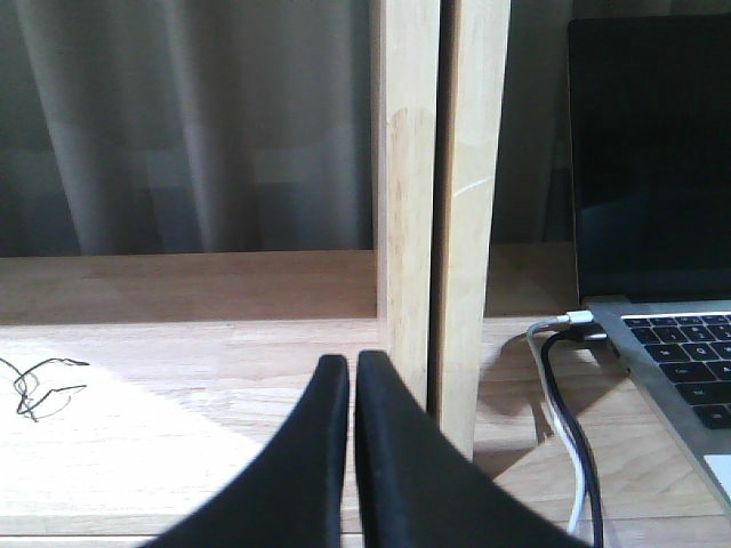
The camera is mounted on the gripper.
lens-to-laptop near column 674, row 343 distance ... 38.0 cm
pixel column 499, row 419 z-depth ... 33.8 cm
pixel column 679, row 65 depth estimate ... 43.1 cm
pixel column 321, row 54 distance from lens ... 54.0 cm
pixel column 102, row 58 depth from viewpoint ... 53.7 cm
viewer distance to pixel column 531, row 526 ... 6.0 cm
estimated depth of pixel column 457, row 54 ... 19.1 cm
